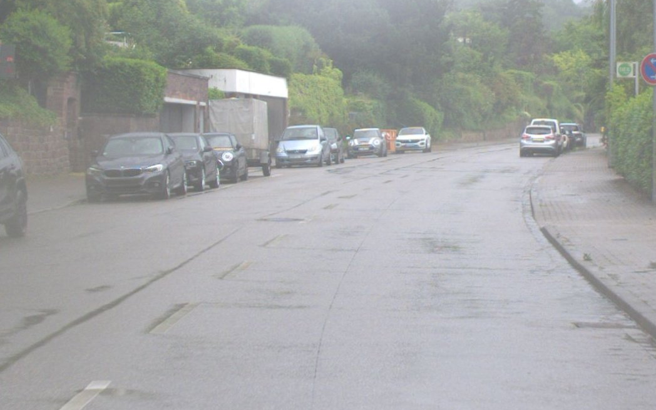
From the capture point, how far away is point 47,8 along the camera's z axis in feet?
185

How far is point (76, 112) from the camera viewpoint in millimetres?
60899

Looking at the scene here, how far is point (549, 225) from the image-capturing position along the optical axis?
3357 centimetres

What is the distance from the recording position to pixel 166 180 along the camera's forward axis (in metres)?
46.8

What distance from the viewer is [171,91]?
67176 millimetres

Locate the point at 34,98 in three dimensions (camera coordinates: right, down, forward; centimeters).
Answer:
(-763, -275, 5591)

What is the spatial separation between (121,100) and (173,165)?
19.5 m

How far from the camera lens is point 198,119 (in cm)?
7730

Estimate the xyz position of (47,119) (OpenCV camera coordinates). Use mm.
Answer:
(-7549, -2281, 57913)

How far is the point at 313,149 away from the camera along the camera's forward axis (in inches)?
3130

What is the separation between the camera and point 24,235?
105 ft

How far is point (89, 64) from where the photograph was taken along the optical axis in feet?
212

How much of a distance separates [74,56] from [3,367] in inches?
1682

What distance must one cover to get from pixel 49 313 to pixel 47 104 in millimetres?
39821

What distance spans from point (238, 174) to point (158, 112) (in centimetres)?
1169

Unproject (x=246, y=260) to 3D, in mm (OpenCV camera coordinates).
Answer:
(-930, 632, 24729)
